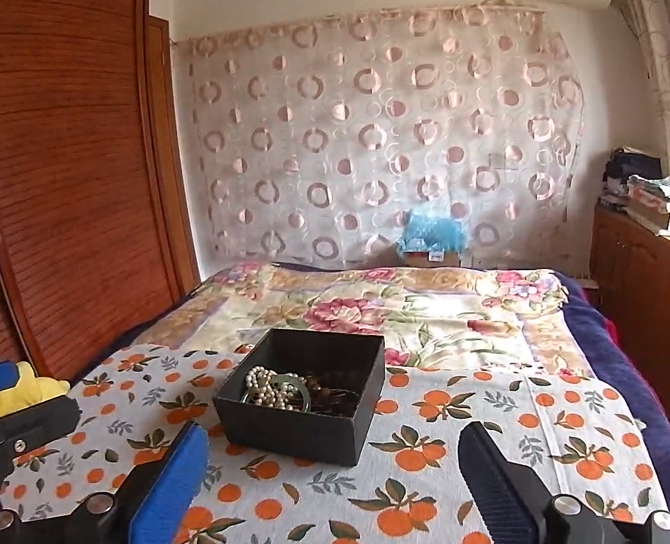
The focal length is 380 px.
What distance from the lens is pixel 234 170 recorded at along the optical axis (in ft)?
7.198

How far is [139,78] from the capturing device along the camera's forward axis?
1.128m

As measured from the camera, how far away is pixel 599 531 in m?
0.049

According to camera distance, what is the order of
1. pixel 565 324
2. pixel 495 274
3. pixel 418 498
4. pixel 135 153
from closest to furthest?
pixel 418 498, pixel 565 324, pixel 135 153, pixel 495 274

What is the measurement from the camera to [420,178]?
2.024 m

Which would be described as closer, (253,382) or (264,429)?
(264,429)

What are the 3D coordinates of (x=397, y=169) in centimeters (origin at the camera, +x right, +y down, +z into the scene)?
(34.1, -57.4, 202.5)

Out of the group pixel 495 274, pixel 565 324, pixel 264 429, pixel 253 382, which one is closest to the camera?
pixel 264 429

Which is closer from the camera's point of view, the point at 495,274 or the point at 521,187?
the point at 495,274

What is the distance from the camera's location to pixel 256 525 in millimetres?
229

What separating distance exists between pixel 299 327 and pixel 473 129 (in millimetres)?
1458

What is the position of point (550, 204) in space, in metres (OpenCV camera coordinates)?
(1.179, -0.413, 1.827)

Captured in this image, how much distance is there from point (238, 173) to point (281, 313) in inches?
50.07

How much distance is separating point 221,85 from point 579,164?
6.873ft

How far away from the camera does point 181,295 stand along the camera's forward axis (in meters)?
1.462

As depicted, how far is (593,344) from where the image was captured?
888 mm

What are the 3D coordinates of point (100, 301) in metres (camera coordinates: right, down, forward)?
(-0.738, 0.066, 1.023)

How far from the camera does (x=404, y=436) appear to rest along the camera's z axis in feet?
1.015

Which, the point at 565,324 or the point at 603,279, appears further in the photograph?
the point at 603,279

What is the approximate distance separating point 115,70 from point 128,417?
1.215 meters

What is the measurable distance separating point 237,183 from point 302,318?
133.2 centimetres

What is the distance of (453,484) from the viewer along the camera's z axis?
25.1 centimetres

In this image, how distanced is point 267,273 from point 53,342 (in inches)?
34.70
